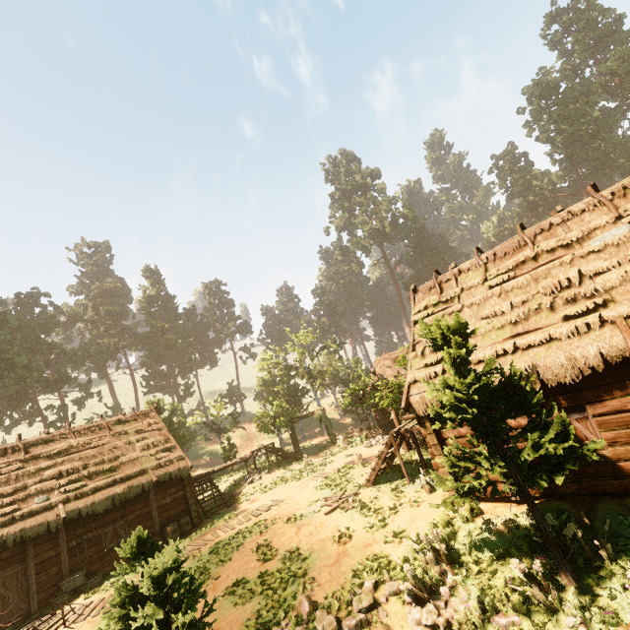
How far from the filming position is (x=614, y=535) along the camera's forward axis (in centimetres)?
716

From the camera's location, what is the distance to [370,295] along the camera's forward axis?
7594 cm

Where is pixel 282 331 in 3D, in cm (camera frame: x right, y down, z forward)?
(-759, 374, 7250)

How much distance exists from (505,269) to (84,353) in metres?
55.5

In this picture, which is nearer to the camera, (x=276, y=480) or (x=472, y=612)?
(x=472, y=612)

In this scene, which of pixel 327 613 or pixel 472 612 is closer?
pixel 472 612

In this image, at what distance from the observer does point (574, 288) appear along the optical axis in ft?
30.1

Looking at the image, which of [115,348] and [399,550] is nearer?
[399,550]

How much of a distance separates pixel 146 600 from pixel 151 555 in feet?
2.80

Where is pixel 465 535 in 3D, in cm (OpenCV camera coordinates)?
(424, 622, 891)

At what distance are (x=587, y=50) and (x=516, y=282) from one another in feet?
246

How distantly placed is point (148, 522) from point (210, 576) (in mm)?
7817

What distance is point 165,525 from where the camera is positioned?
17.4 metres

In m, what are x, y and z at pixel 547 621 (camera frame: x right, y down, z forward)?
(4.68, 6.16, 6.33)

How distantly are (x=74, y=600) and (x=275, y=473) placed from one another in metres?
12.9

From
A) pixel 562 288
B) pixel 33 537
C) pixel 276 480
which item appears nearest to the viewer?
pixel 562 288

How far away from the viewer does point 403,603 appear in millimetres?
8039

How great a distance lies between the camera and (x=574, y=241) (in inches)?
401

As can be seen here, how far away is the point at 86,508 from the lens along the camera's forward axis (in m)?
15.6

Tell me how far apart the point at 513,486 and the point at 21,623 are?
64.3ft

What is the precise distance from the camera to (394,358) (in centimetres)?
2878

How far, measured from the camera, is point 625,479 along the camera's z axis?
7.70 metres

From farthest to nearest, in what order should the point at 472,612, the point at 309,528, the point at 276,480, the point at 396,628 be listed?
1. the point at 276,480
2. the point at 309,528
3. the point at 396,628
4. the point at 472,612
